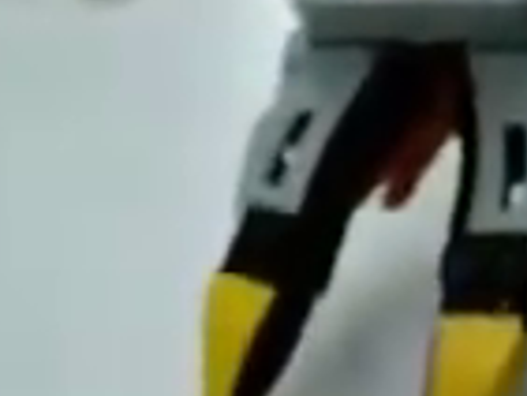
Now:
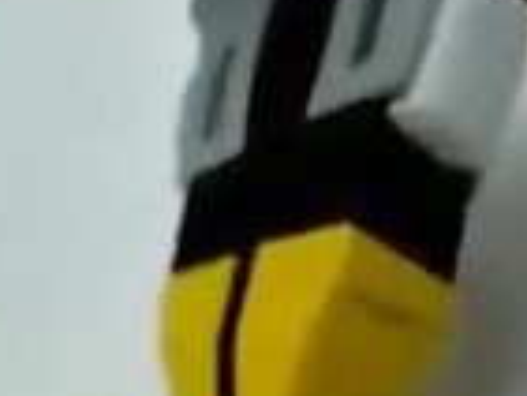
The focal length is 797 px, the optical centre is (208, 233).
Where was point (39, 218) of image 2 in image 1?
[152, 265]
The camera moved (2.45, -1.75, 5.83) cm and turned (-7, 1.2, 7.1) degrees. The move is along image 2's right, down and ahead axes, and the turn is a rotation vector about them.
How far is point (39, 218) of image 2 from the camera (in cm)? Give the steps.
In image 1: (152, 265)
Lens distortion: small
Corrected for the turn = (152, 265) rotated by (7, -1.2, -7.1) degrees = (133, 175)
Disparity in x = 133 - 39 = 94 px
Pixels from centre = 133 - 208 = -75 px
Depth = (focal length · move right - pixels from centre · move ahead) / disparity = (797 · 2.45 - (-75) · 5.83) / 94 = (1952.65 - (-437.25)) / 94 = 2389.9 / 94 = 25.4 cm
